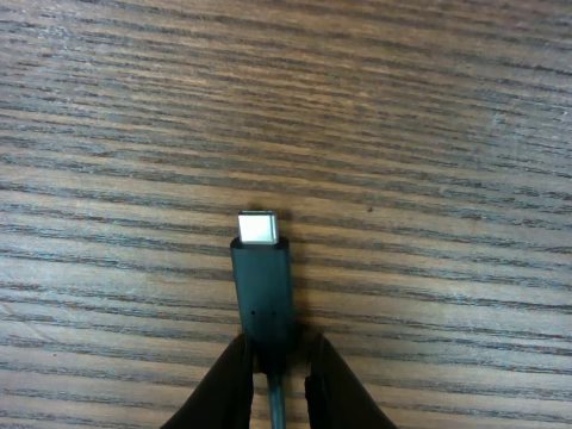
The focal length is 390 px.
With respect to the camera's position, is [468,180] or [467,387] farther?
[467,387]

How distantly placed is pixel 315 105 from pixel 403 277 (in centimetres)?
4.3

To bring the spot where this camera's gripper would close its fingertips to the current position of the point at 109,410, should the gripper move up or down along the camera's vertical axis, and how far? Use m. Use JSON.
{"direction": "down", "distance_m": 0.019}

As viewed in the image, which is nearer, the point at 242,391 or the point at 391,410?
the point at 242,391

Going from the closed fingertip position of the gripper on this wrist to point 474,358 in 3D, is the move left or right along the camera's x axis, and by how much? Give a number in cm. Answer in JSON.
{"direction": "right", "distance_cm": 4.8}

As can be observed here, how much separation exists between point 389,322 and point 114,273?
0.065m

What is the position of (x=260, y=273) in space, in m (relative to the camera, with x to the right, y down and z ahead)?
(-0.005, 0.013, 0.082)

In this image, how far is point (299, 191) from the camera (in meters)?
0.080

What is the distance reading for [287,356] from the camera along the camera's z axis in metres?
0.094

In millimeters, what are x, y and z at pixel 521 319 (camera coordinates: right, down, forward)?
(55, 25, 91)

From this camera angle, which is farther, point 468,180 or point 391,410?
point 391,410

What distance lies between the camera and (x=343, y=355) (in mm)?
96

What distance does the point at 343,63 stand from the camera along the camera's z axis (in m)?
0.071

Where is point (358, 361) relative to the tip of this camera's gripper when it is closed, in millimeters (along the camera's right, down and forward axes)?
(19, 2, 2)

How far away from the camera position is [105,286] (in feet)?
0.293

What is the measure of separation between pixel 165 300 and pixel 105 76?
5.0 centimetres

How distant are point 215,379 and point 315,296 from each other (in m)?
0.030

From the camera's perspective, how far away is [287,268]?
0.084 meters

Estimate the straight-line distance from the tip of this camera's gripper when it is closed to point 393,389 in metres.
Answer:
0.031

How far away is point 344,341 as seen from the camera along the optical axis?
0.310 ft

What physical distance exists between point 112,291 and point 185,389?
33 millimetres

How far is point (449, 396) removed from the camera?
0.100m

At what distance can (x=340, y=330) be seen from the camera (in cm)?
9.3

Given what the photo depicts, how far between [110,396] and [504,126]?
114 mm

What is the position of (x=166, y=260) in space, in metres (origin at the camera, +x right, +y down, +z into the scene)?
(-0.027, 0.010, 0.086)
